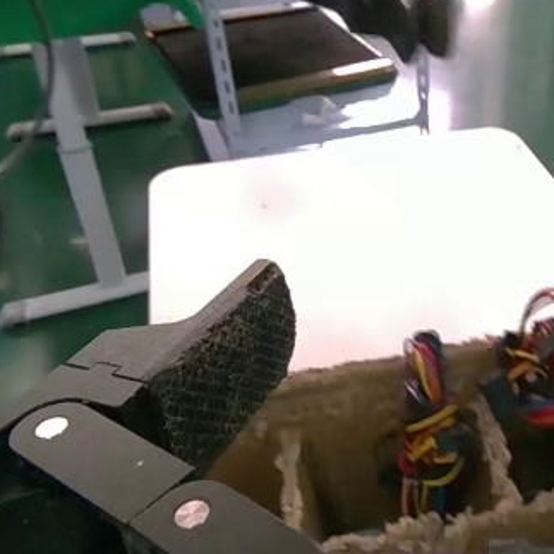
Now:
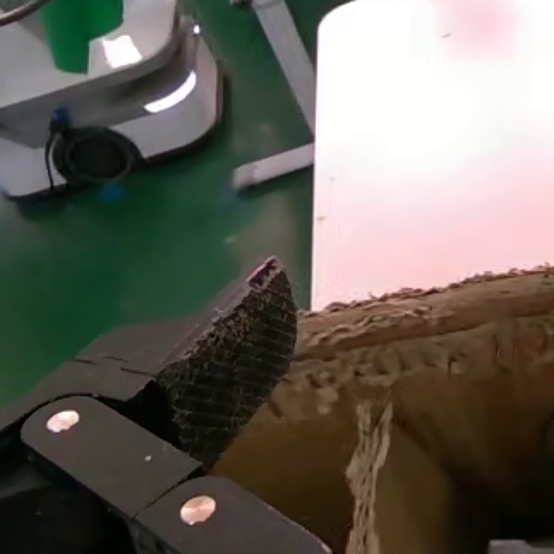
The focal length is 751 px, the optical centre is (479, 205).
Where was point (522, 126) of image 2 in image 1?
[327, 282]
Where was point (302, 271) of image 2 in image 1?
hidden
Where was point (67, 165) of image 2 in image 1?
out of view
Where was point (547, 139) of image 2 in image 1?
[347, 294]
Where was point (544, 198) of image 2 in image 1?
[344, 338]
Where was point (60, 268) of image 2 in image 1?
out of view
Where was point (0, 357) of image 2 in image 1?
out of view
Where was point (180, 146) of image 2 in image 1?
out of view
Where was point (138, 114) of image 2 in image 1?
out of view
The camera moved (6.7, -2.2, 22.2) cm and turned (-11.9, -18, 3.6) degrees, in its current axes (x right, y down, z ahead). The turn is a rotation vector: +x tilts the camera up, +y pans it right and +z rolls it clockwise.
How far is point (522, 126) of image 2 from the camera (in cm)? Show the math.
Match in image 1: (327, 282)
Lens distortion: small
Corrected for the turn = (327, 282) rotated by (11.9, 18, -3.6) degrees = (566, 126)
Parallax in x = 566 - 522 = 44 px
Pixels from centre = 566 - 479 = 87 px
Depth = (focal length * move right - pixels from centre * move ahead) / parallax = (751 * 6.7 - 87 * 22.2) / 44 = (5031.7 - 1931.4) / 44 = 3100.3 / 44 = 70.5 cm
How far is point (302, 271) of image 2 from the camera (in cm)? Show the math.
Match in image 1: hidden, so can't triangulate
Estimated depth: about 156.6 cm
